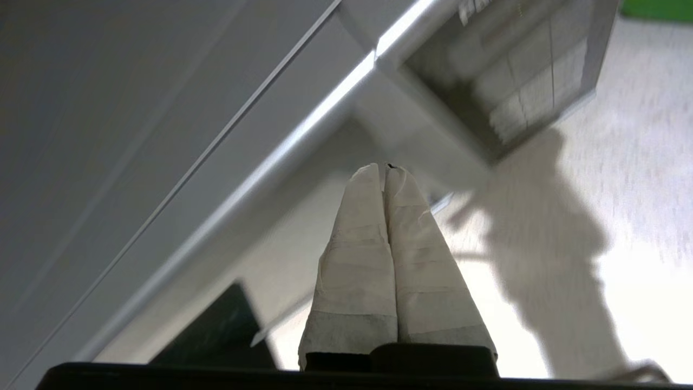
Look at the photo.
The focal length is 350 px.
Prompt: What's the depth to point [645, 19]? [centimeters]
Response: ~28.9 cm

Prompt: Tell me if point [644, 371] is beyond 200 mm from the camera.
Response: yes

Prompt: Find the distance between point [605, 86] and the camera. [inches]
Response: ~11.9 in

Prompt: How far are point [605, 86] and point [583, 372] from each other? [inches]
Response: ~10.0 in

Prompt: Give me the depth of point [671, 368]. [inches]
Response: ~10.9 in

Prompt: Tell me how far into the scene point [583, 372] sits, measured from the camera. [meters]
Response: ~0.308 m

